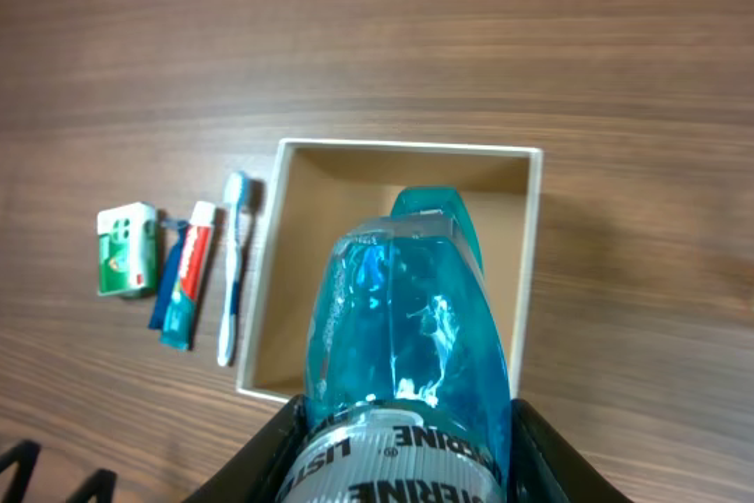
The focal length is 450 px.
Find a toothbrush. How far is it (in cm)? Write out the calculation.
Position in the image: (238, 180)
Opposite edges: (220, 365), (238, 172)
Apparent size = √((238 − 220)² + (365 − 172)²) = 194 px
Actual size ≈ 18.3 cm
Distance = focal length × actual size ÷ apparent size = 450 × 18.3 ÷ 194 = 42.4 cm
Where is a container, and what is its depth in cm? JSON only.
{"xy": [337, 180], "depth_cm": 41.3}
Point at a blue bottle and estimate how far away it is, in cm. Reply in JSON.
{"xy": [405, 368], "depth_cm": 8.5}
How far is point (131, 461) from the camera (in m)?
0.440
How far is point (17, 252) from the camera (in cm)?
51.6
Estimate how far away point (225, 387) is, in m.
0.427
